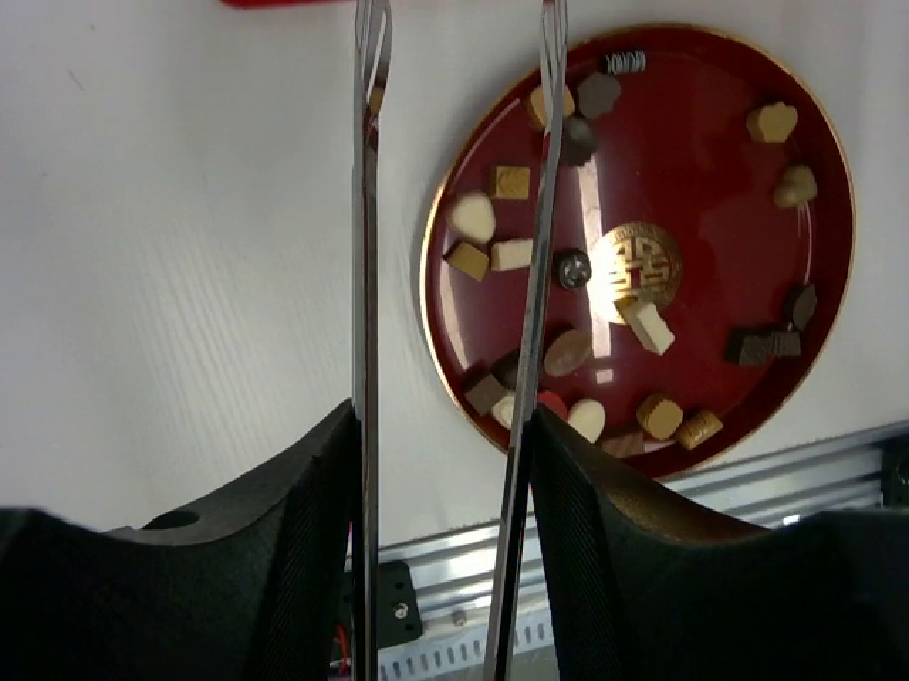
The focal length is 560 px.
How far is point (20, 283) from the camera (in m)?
0.32
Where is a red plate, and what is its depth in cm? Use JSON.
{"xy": [676, 166], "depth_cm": 36.7}
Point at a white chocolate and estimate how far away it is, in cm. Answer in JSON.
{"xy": [513, 254], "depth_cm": 34.1}
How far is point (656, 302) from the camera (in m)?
0.39
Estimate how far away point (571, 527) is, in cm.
9.2
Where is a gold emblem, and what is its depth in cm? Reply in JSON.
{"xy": [635, 261], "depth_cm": 38.1}
